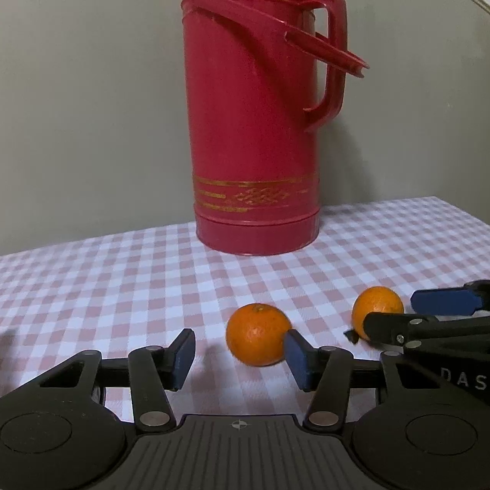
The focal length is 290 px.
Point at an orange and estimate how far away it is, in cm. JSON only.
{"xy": [257, 327], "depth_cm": 16.4}
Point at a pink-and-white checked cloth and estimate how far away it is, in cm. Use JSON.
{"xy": [114, 294], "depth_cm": 25.1}
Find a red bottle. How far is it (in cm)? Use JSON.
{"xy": [255, 115], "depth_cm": 23.7}
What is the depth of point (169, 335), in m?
0.206
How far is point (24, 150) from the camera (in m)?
0.319
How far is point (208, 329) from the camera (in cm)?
21.0
